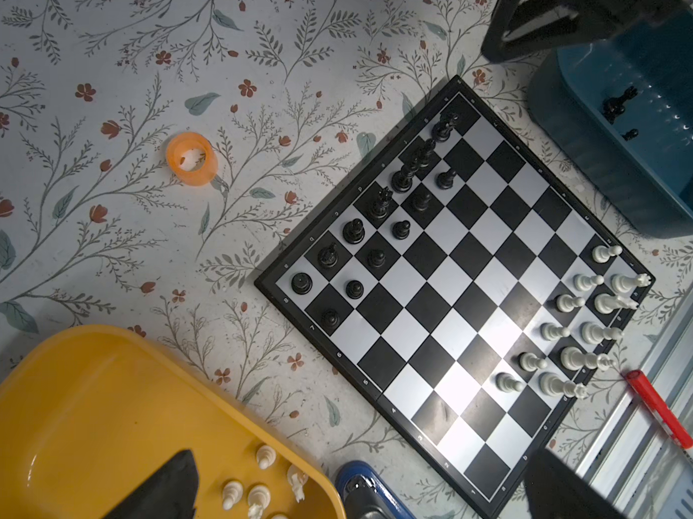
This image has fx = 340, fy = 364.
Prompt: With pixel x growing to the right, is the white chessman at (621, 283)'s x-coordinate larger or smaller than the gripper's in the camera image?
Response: larger

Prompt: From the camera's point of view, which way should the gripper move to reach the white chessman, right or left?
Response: right

